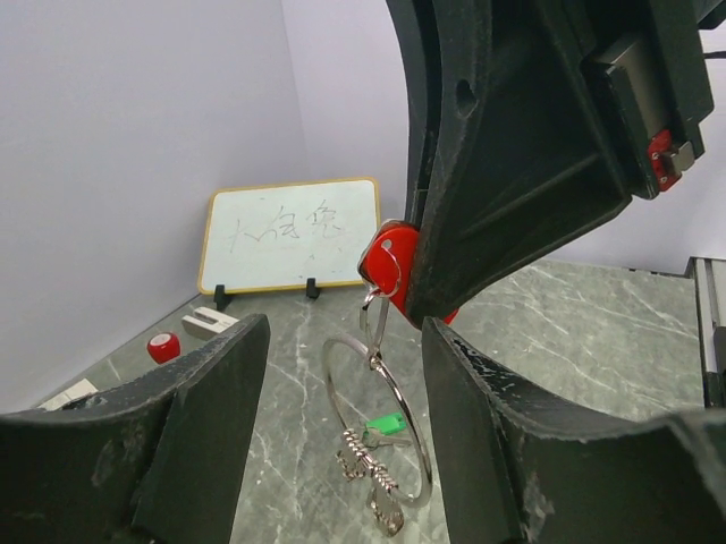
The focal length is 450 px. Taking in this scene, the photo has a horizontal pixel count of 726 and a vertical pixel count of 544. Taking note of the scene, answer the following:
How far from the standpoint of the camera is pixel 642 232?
0.693 meters

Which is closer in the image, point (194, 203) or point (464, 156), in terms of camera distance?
point (464, 156)

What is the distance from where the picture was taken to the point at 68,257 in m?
0.600

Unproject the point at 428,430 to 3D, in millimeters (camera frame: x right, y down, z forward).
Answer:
(68, 159, 454)

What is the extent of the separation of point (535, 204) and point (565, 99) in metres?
0.033

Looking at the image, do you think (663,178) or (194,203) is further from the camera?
(194,203)

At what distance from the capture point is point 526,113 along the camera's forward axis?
12.0 centimetres

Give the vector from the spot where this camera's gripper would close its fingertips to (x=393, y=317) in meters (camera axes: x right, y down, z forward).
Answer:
(0.043, 0.043, 0.488)

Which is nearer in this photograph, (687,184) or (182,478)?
(182,478)

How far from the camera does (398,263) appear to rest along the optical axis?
0.148m

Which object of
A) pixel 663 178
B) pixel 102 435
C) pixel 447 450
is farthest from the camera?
pixel 663 178

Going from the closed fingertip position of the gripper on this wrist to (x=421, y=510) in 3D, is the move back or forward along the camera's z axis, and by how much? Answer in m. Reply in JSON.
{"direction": "forward", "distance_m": 0.230}

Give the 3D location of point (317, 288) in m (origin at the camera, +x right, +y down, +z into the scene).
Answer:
(-0.071, 0.021, 0.702)

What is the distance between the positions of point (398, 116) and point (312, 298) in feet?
1.223

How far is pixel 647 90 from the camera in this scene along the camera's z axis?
112 millimetres

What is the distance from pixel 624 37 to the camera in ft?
0.349

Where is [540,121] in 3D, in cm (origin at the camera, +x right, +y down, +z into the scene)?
(4.9, -4.2, 12.2)

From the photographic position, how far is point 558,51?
106mm

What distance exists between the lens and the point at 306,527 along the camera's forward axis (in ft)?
1.242

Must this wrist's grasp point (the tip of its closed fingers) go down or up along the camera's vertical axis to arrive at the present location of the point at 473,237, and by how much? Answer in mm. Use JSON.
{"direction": "up", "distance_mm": 31}

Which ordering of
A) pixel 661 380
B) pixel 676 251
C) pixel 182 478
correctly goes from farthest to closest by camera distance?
pixel 676 251
pixel 661 380
pixel 182 478

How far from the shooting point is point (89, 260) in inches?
24.57

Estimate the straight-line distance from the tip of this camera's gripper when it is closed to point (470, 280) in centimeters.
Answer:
3.9

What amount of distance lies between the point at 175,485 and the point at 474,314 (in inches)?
22.64

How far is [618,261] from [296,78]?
26.90 inches

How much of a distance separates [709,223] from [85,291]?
908 millimetres

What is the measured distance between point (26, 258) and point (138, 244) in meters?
0.153
